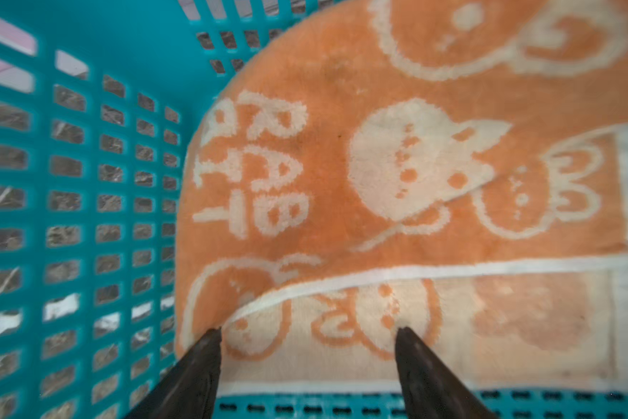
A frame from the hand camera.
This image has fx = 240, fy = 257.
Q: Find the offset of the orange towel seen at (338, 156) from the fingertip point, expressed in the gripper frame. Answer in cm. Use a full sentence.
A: The three-part move needed to put the fingertips on the orange towel seen at (338, 156) is 1.4 cm to the right, 5.9 cm up and 3.4 cm forward.
